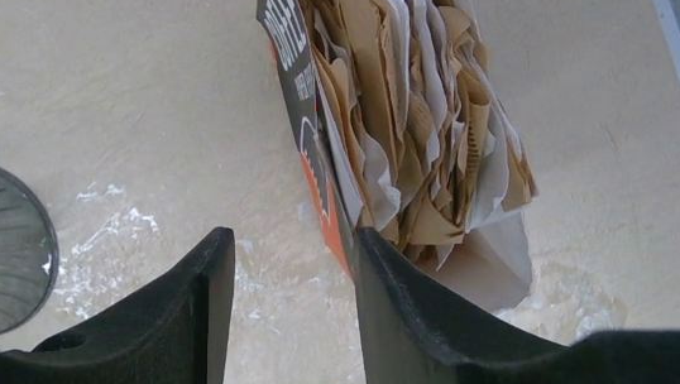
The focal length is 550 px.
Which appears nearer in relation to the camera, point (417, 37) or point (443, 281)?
point (417, 37)

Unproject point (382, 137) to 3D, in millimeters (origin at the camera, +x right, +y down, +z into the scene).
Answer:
(12, -17, 166)

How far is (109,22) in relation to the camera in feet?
0.96

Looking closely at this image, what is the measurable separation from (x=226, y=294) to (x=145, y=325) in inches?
1.92

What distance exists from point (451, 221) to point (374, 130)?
4.1 cm

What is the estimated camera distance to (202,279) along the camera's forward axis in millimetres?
101

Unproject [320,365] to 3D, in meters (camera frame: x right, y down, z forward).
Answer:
(-0.013, 0.104, 0.331)

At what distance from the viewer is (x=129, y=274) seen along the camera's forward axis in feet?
1.04

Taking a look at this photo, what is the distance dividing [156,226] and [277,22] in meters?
0.15

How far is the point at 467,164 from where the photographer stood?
172mm

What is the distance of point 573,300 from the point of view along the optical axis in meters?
0.33

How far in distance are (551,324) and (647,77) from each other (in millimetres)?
147

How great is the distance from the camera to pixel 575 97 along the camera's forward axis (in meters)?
0.31

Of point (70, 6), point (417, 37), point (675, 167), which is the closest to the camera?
point (417, 37)

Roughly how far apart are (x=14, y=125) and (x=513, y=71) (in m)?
0.28

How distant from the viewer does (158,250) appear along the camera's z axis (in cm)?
31.6

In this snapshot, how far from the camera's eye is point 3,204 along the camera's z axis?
306 millimetres

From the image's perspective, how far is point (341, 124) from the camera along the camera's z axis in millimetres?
159

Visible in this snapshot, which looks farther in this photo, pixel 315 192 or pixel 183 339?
pixel 315 192

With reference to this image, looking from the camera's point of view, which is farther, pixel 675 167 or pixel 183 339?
pixel 675 167

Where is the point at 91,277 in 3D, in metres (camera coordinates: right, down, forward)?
(-0.149, 0.051, 0.317)

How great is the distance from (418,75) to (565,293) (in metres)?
0.22

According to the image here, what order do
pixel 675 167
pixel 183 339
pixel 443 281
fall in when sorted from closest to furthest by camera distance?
pixel 183 339 → pixel 443 281 → pixel 675 167
